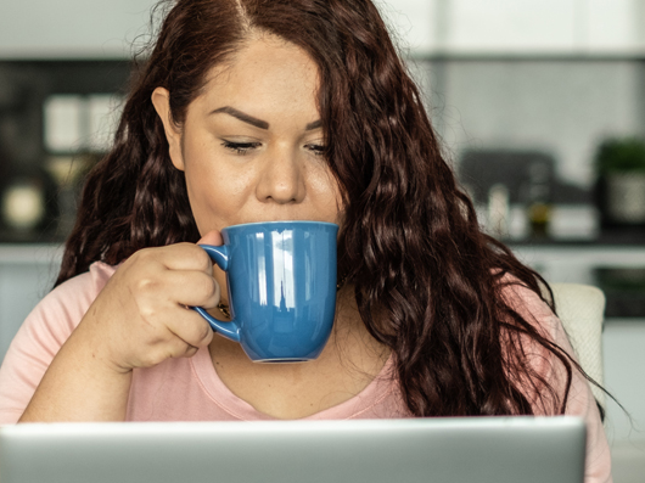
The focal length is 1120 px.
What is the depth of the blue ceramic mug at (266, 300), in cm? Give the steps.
Edges: (193, 308), (335, 307)
Actual span ≈ 9.7 cm
Apparent span = √((335 - 193)² + (308 - 307)²) = 142 px
Distance from the camera = focal length × actual span / apparent span = 1120 × 9.7 / 142 = 76.5 cm
